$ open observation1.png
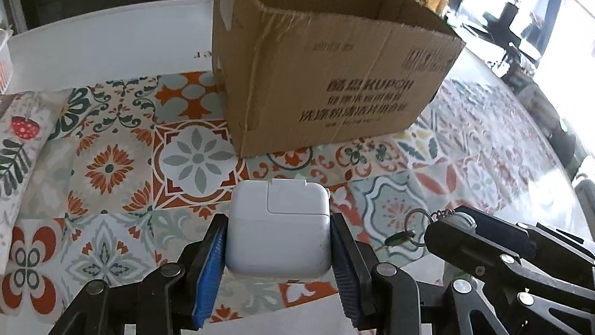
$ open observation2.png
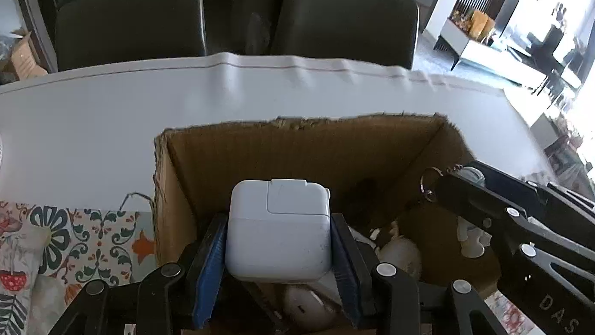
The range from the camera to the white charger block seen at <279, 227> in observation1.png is 10.5 centimetres.
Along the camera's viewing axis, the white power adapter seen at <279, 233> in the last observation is 10.3 centimetres out.
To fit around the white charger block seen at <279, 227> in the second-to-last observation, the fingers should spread 4.3 centimetres.
